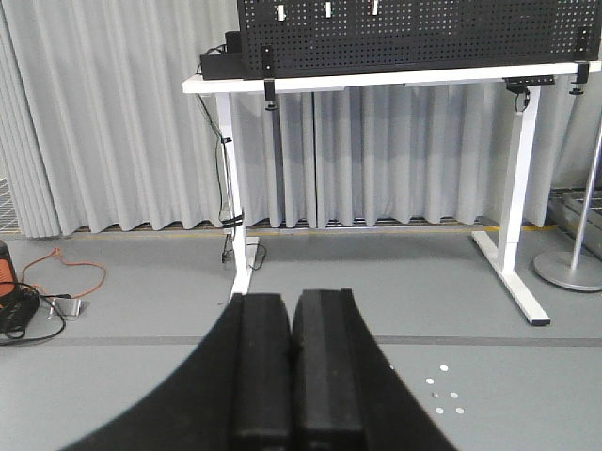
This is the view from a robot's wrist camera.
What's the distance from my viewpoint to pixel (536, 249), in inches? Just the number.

79.5

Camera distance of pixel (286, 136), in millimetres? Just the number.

2108

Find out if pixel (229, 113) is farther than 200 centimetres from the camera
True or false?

false

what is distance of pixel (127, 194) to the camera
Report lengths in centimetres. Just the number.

232.9

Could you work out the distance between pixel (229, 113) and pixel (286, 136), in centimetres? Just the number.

52.4

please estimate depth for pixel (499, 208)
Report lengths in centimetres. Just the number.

220.0

